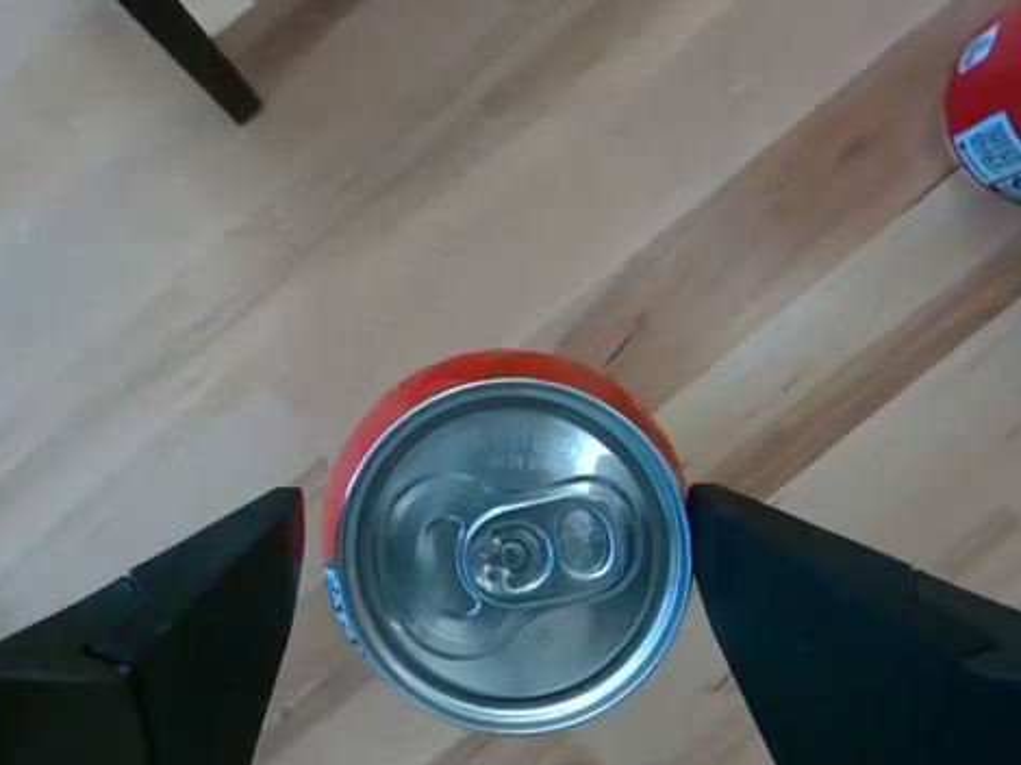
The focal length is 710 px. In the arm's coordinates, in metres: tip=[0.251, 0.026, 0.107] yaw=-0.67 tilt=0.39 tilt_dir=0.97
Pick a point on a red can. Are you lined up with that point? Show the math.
Red can: pixel (509, 542)
Going straight down, the gripper lands at: (502, 519)
Error right in the picture ≈ 0.000 m
Error up in the picture ≈ -0.002 m
Picture right, in the arm's axes = (cos(yaw), sin(yaw)) = (cos(-0.67), sin(-0.67)) = (0.784, -0.621)
Picture up, in the arm's axes = (-sin(yaw), cos(yaw)) = (0.621, 0.784)
Move = error right × picture right + error up × picture up = 0.000 × (0.784, -0.621) + (-0.002) × (0.621, 0.784) = (-0.001, -0.002) m
Goal = tip + move = (0.251, 0.026) + (-0.001, -0.002) = (0.250, 0.024) m
Length of the move = √((-0.001)² + (-0.002)²) = 0.002 m
Lined up (within 0.02 m)? 0.002 < 0.02, so yes
